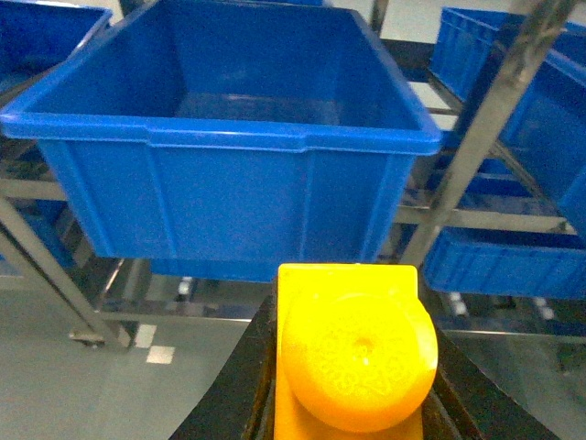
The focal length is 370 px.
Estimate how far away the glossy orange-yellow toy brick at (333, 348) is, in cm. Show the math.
Actual size ≈ 3.0 cm
Edges: (276, 348), (437, 348)
Size in the image = 437 - 276 = 161 px
Distance from the camera = focal length · actual size / size in the image = 370 · 3.0 / 161 = 6.9 cm
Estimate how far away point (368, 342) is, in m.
0.065
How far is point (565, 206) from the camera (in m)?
0.518
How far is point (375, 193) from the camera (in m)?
0.342
